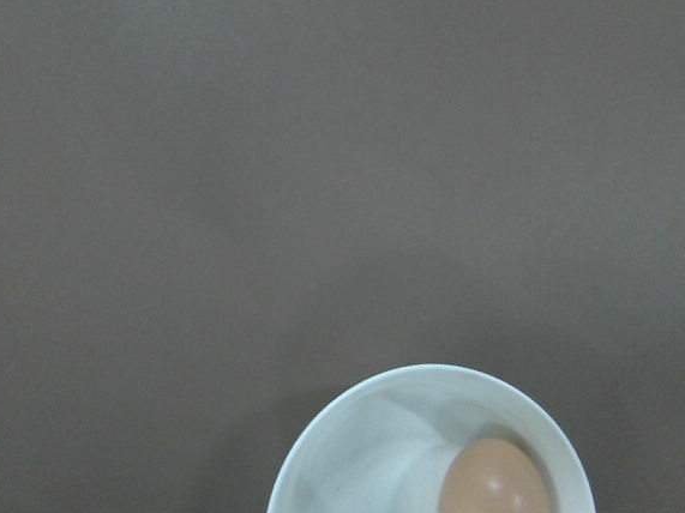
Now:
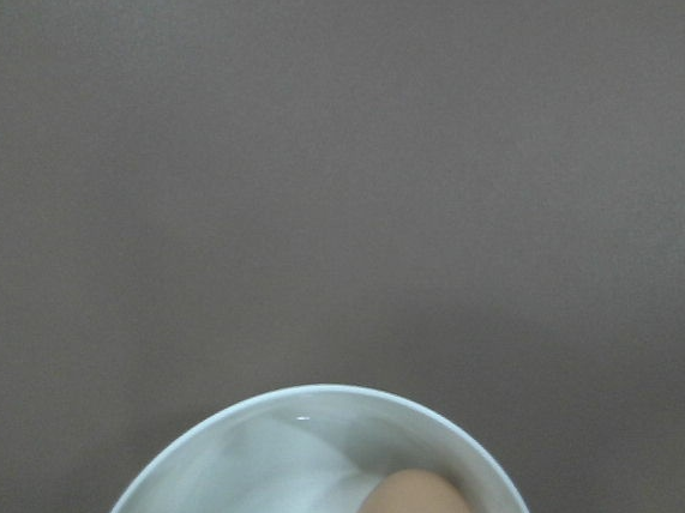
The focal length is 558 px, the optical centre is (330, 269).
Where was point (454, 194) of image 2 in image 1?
[516, 237]
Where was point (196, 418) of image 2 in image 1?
[324, 397]
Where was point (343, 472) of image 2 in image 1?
[433, 441]
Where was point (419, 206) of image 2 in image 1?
[490, 245]
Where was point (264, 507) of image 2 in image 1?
[374, 466]
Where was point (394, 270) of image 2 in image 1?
[471, 292]
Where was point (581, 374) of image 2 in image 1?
[613, 378]
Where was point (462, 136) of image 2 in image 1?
[522, 194]
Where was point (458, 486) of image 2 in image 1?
[525, 449]
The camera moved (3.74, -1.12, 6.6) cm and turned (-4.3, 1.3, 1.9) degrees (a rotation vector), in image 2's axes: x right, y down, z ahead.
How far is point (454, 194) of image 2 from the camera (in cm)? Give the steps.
In image 1: (516, 237)
Lens distortion: small
Without the rotation = (516, 237) rotated by (4.3, -1.3, -1.9) degrees = (502, 189)
Shift in x = 502 - 454 = 48 px
Pixels from centre = 502 - 330 = 172 px
Depth = (focal length * move right - pixels from centre * move ahead) / shift = (558 * 3.74 - 172 * 6.6) / 48 = (2086.92 - 1135.2) / 48 = 951.72 / 48 = 19.8 cm
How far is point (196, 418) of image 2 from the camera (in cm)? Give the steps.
In image 1: (324, 397)
Lens distortion: small
Without the rotation = (324, 397) rotated by (4.3, -1.3, -1.9) degrees = (315, 354)
Shift in x = 315 - 196 = 119 px
Pixels from centre = 315 - 330 = -15 px
Depth = (focal length * move right - pixels from centre * move ahead) / shift = (558 * 3.74 - (-15) * 6.6) / 119 = (2086.92 - (-99)) / 119 = 2185.92 / 119 = 18.4 cm
